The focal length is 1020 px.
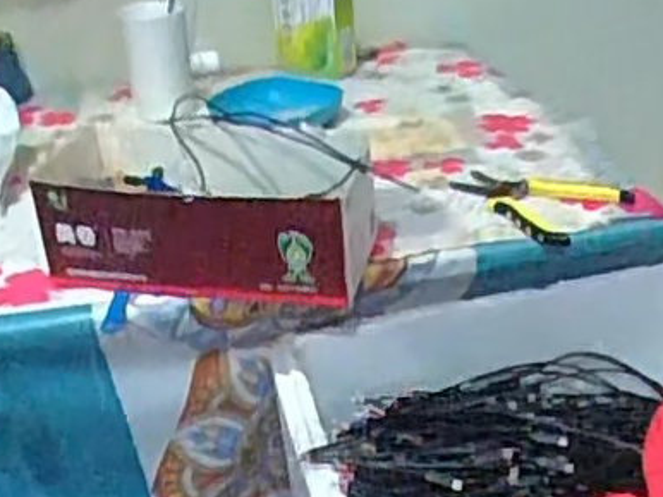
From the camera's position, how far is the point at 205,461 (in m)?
0.93

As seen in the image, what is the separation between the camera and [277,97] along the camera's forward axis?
3.773 ft

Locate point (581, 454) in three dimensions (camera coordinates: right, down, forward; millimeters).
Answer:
(188, 155, 746)

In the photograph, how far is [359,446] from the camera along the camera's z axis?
2.463 ft

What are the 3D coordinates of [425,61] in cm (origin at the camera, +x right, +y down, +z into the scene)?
(11.8, -23.3, 129.5)

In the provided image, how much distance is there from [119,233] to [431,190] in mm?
299

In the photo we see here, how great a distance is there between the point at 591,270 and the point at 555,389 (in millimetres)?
115

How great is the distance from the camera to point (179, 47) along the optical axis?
3.790 ft

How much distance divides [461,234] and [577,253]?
112 mm

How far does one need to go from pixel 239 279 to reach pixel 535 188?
30.6 centimetres

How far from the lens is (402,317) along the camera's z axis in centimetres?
90.0

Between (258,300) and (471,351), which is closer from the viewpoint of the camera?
(258,300)

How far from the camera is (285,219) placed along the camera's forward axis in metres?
0.76

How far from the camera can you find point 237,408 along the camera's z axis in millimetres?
925

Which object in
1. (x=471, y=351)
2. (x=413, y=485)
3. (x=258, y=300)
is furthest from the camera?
(x=471, y=351)

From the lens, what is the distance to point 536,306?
0.93 metres

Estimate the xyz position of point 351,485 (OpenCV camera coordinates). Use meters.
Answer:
(0.014, 0.170, 0.718)

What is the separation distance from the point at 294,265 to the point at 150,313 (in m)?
0.12

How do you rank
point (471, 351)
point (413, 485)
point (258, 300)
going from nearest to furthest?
point (413, 485) → point (258, 300) → point (471, 351)

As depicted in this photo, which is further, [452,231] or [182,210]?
[452,231]

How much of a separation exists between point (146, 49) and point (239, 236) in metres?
0.43

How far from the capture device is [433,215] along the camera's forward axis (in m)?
0.91
